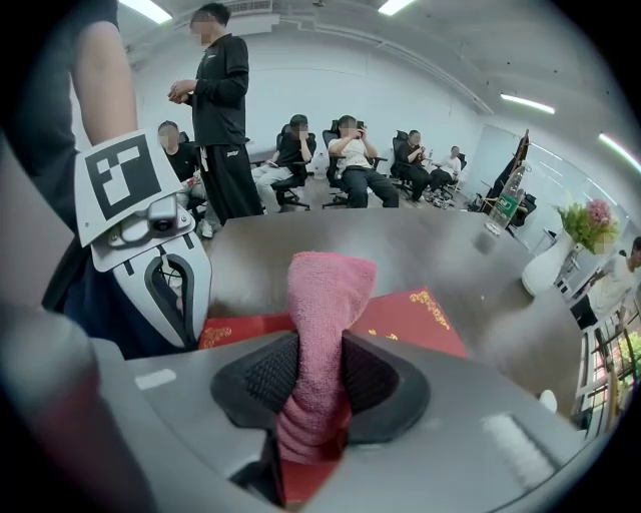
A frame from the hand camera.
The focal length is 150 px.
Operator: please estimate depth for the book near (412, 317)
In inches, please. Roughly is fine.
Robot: 6 in
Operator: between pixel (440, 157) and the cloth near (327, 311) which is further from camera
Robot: pixel (440, 157)
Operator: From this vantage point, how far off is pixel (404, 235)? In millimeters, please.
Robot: 336 mm
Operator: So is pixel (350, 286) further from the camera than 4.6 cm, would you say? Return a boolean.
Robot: true
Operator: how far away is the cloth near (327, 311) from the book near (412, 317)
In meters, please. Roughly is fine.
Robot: 0.11 m
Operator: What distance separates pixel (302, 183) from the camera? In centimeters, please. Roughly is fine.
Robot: 162 cm
